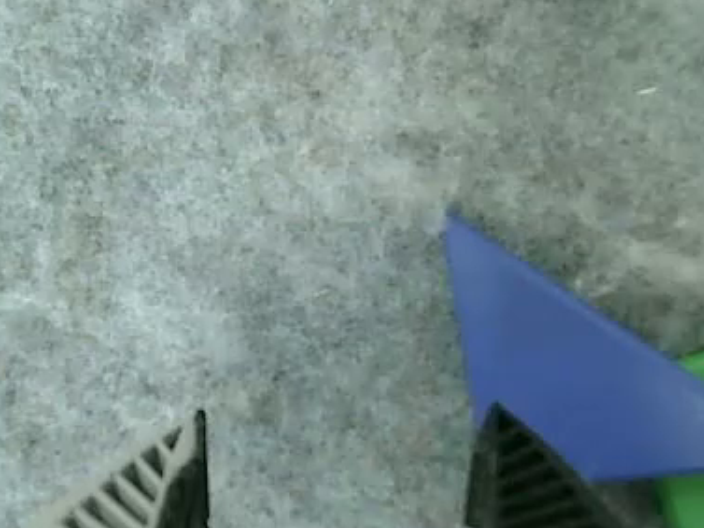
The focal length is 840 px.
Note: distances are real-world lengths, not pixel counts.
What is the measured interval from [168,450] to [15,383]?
0.167 ft

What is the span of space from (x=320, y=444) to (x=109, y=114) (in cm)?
7.2

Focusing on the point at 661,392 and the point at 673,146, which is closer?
the point at 661,392

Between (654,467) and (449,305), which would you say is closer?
(654,467)

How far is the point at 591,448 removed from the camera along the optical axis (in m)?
0.135

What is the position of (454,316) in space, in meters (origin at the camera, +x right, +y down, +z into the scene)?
(0.018, 0.009, 0.152)

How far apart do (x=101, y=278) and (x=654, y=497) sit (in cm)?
10.6

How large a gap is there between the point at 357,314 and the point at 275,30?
54 millimetres

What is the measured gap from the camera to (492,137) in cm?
15.6

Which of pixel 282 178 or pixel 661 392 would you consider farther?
pixel 282 178

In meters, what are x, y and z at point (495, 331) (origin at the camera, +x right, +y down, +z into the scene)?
(0.024, 0.011, 0.141)

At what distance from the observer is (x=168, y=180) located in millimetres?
153

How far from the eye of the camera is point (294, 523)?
14.8 centimetres

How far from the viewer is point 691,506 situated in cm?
14.1

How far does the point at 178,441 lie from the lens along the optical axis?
11.6cm

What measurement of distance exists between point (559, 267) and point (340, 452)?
2.02 inches

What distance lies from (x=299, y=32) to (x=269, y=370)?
2.43 inches

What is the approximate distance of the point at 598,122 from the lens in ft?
0.513

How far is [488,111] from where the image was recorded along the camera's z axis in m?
0.156

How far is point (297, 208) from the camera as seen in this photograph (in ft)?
0.504

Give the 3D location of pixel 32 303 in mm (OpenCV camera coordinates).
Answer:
(-58, 7, 151)
